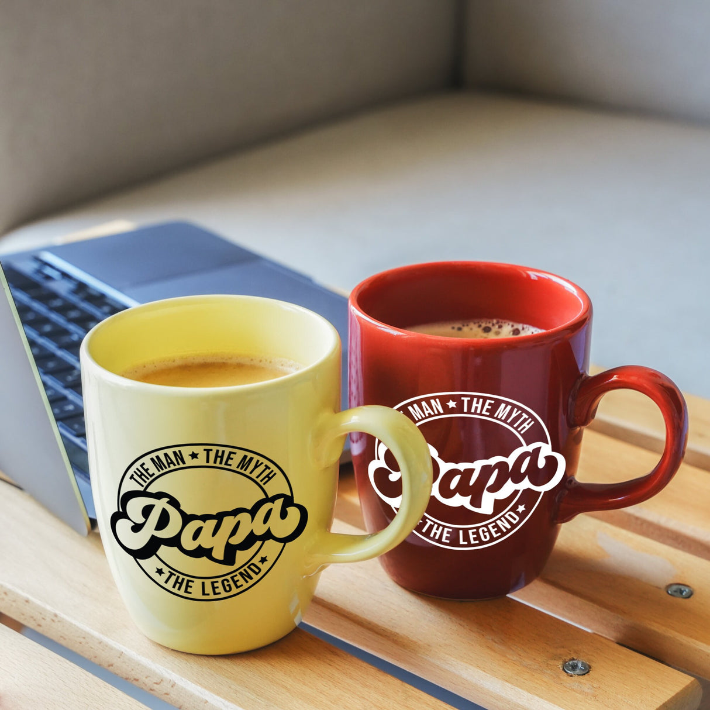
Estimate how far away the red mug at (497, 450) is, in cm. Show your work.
Edges: (350, 437), (686, 437)
Real size ≈ 11.9 cm
Size in the image = 686 − 350 = 336 px
Focal length ≈ 1960 px
Depth = focal length × real size / size in the image = 1960 × 11.9 / 336 = 69.4 cm
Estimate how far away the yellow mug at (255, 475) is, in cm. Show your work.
Edges: (233, 294), (233, 653)
Real size ≈ 12.2 cm
Size in the image = 653 − 294 = 359 px
Depth = focal length × real size / size in the image = 1960 × 12.2 / 359 = 66.6 cm
